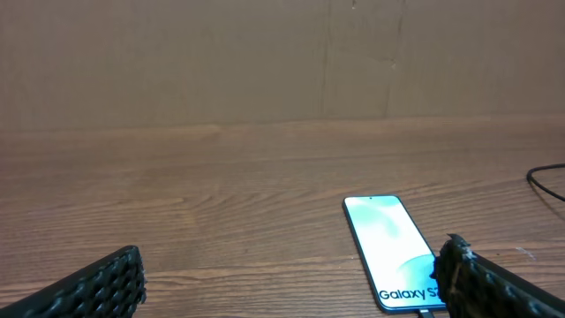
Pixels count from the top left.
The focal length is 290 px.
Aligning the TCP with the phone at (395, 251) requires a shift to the right.
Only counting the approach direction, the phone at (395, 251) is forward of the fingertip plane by 0.159 m.
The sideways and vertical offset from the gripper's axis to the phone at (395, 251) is 0.119 m to the right and 0.148 m down.
